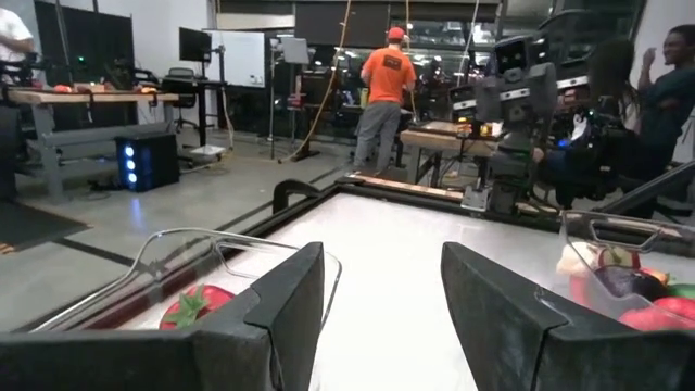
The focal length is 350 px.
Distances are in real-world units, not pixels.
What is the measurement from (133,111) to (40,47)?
2.619 ft

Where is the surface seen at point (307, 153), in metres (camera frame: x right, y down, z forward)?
(-0.561, -0.589, 4.581)

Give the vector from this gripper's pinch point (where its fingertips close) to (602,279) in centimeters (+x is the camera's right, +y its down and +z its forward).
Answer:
(25.0, 6.4, 25.1)

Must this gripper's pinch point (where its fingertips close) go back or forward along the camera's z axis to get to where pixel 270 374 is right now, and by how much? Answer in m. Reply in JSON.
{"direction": "back", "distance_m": 0.050}

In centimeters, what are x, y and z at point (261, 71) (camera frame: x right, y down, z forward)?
(-109.6, -155.9, 427.6)

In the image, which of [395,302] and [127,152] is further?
[127,152]

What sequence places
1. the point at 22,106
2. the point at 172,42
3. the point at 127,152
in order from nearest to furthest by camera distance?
the point at 22,106 → the point at 127,152 → the point at 172,42

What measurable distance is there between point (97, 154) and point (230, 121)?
2.190m

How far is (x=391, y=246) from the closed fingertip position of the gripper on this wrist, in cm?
47.1

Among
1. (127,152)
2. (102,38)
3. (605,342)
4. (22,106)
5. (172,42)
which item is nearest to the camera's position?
(605,342)

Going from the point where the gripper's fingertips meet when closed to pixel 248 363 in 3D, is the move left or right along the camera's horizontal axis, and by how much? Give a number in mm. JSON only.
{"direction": "left", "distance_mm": 25}

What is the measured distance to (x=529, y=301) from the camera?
2.67 inches

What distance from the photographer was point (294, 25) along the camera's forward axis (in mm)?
4369

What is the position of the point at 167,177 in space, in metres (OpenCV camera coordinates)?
(-1.649, -0.193, 3.148)

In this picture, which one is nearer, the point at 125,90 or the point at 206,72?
the point at 125,90

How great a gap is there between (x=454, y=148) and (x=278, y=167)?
2475 millimetres

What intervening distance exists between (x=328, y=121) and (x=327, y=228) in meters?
3.916

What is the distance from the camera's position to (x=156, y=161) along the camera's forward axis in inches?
117.91

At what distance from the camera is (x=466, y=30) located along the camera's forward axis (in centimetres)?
406.4

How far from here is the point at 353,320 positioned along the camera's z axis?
1.271ft

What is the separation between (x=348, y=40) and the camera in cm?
428.4

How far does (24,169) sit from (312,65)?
9.797 feet

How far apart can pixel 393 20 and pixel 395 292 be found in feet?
14.234

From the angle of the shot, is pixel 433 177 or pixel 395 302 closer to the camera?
pixel 395 302

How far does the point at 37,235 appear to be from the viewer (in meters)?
2.103

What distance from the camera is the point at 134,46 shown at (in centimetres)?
378.5

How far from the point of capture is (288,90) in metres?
4.327
